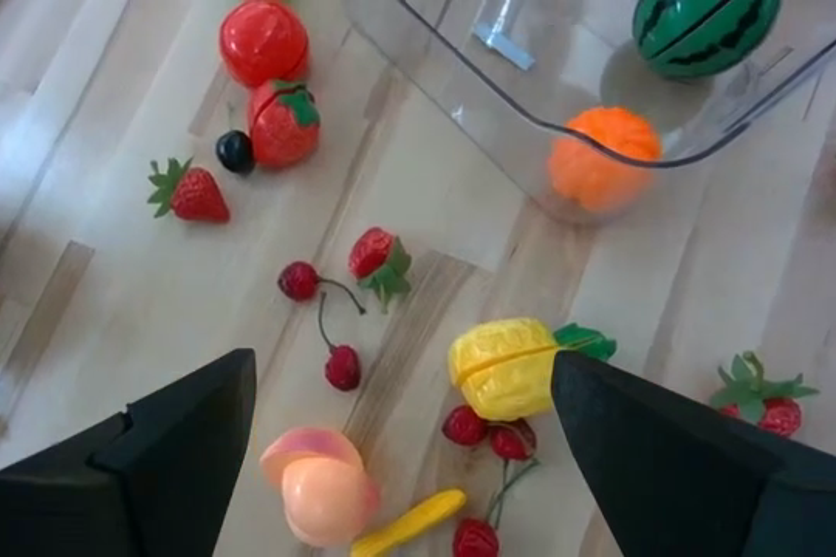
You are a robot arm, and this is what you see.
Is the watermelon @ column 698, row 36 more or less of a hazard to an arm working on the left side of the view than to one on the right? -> less
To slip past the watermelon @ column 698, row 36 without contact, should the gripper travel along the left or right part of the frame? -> left
